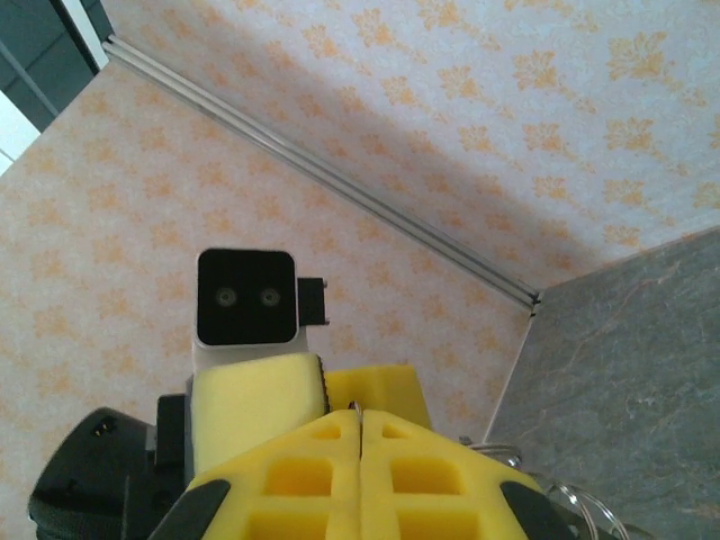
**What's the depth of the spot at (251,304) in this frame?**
18.6 cm

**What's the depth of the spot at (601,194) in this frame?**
56.8 cm

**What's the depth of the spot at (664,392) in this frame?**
45.3 cm

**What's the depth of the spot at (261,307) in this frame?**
18.7 cm

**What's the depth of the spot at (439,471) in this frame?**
7.1 cm

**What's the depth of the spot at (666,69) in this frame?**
39.7 cm

